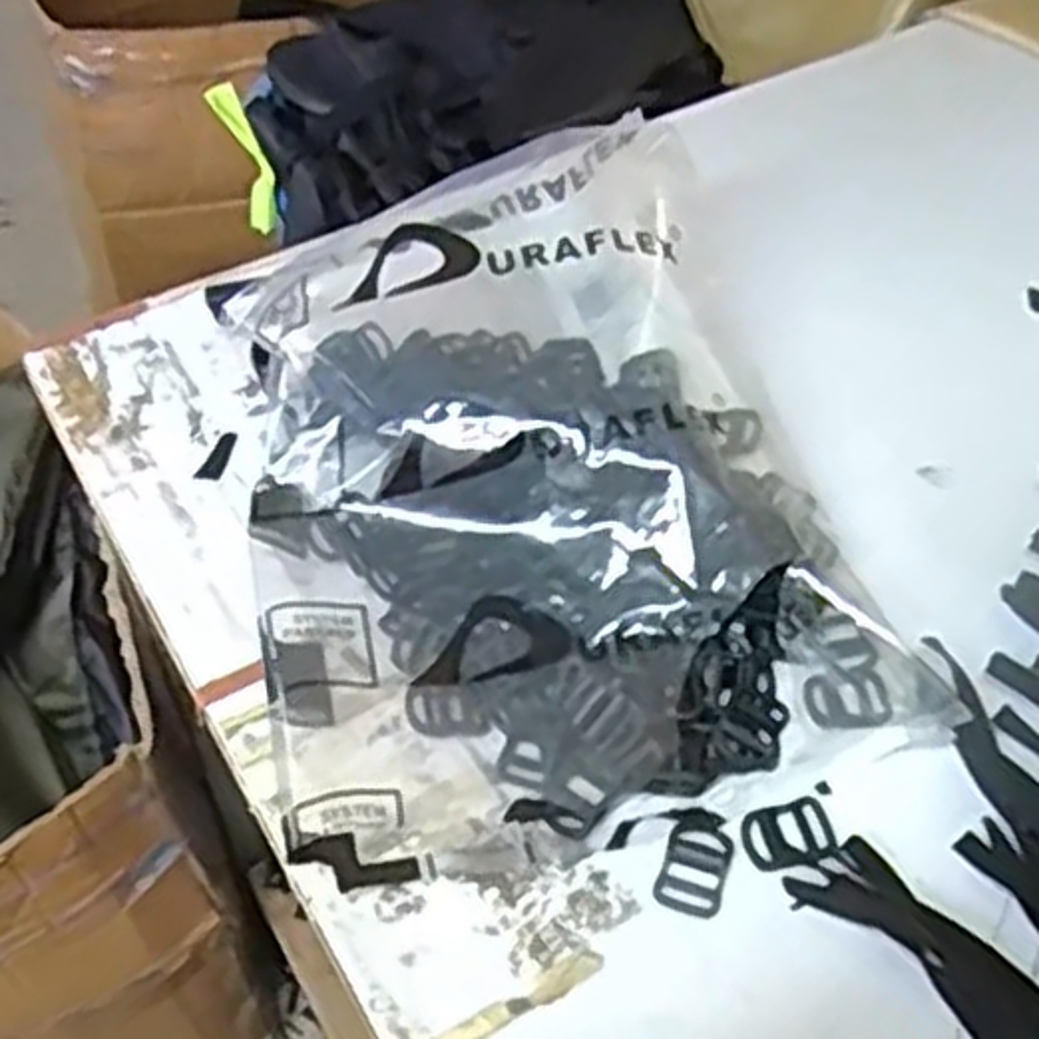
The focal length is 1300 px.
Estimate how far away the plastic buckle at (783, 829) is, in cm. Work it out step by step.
Opposite edges: (744, 850), (831, 825)
True size ~ 3.7 cm
Size in pixels = sqrt((831 - 744)**2 + (850 - 825)**2) = 91 px
Depth = focal length * true size / size in pixels = 1300 * 3.7 / 91 = 52.9 cm
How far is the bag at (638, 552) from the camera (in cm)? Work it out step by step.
Opposite edges: (482, 165), (707, 812)
True size ~ 31.6 cm
Size in pixels = sqrt((707 - 482)**2 + (812 - 165)**2) = 685 px
Depth = focal length * true size / size in pixels = 1300 * 31.6 / 685 = 60.0 cm
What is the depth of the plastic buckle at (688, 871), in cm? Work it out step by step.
Opposite edges: (711, 813), (681, 913)
True size ~ 4.2 cm
Size in pixels = sqrt((711 - 681)**2 + (913 - 813)**2) = 104 px
Depth = focal length * true size / size in pixels = 1300 * 4.2 / 104 = 52.5 cm
